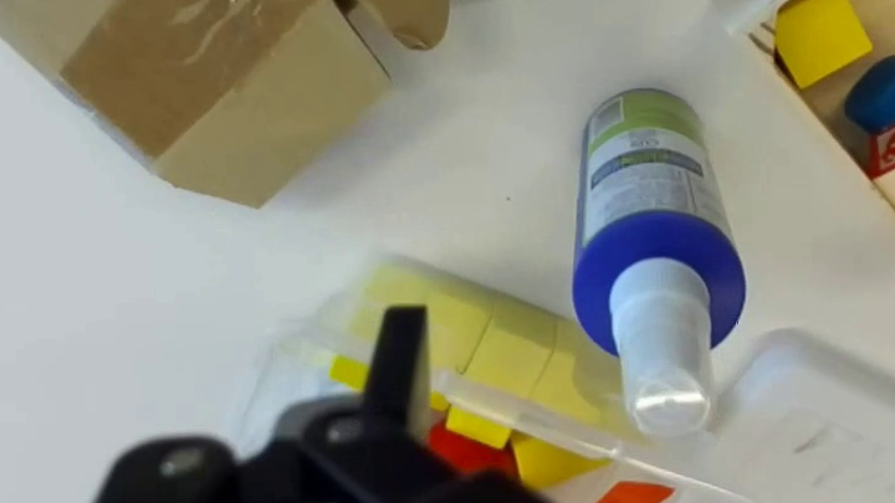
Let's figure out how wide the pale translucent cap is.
0.9 in
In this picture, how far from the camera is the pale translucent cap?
9.8 in
